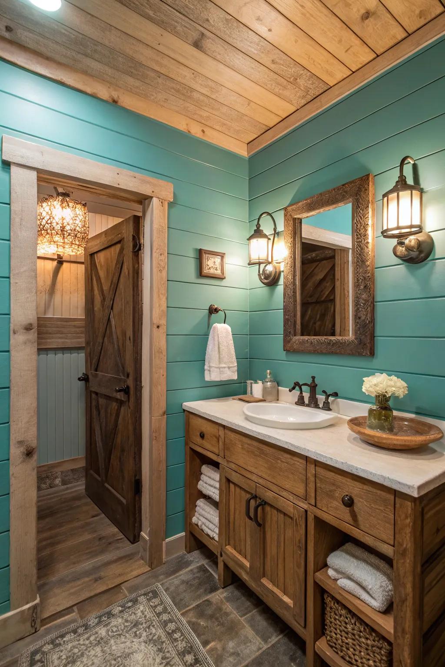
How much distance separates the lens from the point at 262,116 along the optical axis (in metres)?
2.09

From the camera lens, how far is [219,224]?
7.40 feet

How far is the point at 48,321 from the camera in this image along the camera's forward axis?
2.94 metres

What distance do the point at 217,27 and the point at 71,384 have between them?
9.06 feet

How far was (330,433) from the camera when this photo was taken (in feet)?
4.77

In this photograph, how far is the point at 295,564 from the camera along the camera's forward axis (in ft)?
4.34

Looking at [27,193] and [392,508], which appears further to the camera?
[27,193]

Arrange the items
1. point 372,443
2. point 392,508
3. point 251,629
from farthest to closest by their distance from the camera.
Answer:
point 251,629
point 372,443
point 392,508

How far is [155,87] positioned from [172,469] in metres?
2.19

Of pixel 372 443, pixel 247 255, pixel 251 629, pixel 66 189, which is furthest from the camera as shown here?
pixel 247 255

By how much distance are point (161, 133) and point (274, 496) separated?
2062 mm

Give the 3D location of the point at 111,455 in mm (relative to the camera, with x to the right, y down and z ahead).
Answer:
(-791, 875, 2391)

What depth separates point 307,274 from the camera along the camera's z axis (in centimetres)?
197

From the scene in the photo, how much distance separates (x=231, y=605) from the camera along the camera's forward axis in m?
1.64

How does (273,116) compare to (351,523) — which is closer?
(351,523)

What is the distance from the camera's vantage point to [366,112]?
5.47ft

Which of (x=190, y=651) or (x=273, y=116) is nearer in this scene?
(x=190, y=651)

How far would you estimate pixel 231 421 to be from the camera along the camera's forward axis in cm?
165

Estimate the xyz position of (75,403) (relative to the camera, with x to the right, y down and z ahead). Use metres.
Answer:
(-1.35, 0.64, 3.06)

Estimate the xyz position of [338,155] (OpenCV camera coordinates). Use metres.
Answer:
(0.62, -0.96, 1.79)

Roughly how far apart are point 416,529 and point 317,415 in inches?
28.9

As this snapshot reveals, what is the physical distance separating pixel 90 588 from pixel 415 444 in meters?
1.79

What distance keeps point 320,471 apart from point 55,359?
2548 millimetres
